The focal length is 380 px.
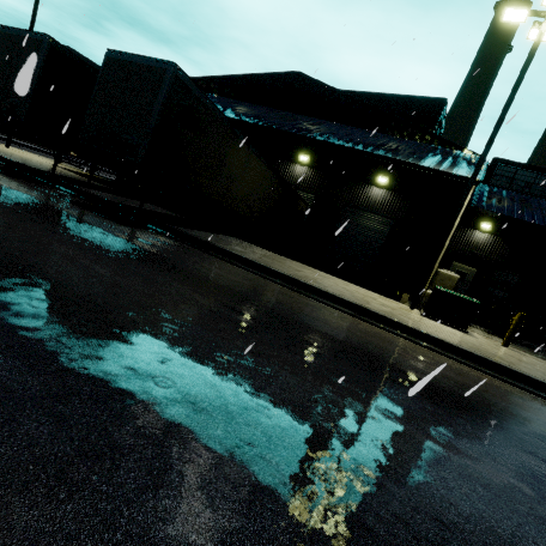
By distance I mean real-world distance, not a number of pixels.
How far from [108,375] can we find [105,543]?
1.51 metres

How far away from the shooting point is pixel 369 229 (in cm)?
2395

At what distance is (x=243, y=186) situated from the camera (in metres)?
16.4

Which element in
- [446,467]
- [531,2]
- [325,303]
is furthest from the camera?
[531,2]

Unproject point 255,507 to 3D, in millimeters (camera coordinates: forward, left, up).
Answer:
(2205, 109, -1399)

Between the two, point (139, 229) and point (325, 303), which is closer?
point (325, 303)

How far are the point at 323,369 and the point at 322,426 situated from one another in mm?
1605

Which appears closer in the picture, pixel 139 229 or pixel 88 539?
pixel 88 539

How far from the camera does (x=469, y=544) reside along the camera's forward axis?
2.68 m

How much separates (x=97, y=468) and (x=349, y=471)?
6.24ft

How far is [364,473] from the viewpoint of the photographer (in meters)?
3.03

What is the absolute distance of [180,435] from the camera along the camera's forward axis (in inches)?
101

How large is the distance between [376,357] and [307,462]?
4179mm

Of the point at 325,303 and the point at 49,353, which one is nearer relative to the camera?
the point at 49,353

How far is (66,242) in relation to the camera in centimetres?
658

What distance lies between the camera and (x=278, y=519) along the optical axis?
7.17 feet

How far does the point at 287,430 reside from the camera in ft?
10.5

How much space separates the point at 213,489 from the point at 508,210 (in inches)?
960

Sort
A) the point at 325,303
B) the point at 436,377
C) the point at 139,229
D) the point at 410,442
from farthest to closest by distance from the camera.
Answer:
the point at 139,229 > the point at 325,303 > the point at 436,377 > the point at 410,442

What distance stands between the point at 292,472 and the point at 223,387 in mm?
1095

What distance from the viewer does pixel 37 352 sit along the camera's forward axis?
113 inches

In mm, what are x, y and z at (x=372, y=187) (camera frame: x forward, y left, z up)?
(23699, -5759, 4965)

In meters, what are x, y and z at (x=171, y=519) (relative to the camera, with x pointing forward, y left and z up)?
(1.88, 0.53, -1.29)
